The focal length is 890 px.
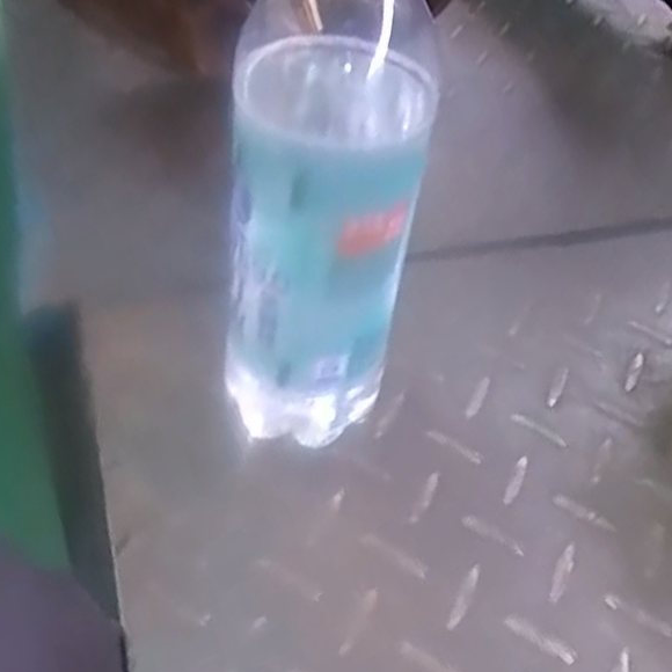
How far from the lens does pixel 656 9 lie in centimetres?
67.5

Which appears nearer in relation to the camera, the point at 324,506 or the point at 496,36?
the point at 324,506

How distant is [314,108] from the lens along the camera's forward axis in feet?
0.918

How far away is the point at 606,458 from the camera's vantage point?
0.362 meters

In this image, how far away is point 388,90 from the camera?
0.273 meters

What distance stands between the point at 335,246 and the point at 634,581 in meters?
0.167

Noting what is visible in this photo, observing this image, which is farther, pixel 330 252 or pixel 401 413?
pixel 401 413

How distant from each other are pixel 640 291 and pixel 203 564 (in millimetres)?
251

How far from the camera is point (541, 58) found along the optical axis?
61.1 cm

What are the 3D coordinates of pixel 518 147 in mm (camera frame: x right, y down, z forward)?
(107, -111, 520)

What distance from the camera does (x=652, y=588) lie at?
1.066 ft

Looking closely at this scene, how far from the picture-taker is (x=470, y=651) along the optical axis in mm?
300

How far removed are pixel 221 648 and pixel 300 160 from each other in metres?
0.157

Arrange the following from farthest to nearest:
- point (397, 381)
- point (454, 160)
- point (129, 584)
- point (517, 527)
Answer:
point (454, 160) > point (397, 381) > point (517, 527) > point (129, 584)

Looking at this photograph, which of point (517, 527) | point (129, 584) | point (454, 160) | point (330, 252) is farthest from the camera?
point (454, 160)

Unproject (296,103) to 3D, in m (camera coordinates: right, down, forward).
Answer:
(-0.013, -0.073, 0.277)

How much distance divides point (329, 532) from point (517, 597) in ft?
0.225

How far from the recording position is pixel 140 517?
1.045 feet

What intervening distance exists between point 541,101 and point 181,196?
0.254 meters

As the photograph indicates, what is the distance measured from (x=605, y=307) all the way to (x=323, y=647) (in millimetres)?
215

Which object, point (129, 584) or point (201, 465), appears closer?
point (129, 584)

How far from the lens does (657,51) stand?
2.074ft

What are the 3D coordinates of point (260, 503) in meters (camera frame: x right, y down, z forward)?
(-0.027, 0.060, 0.328)
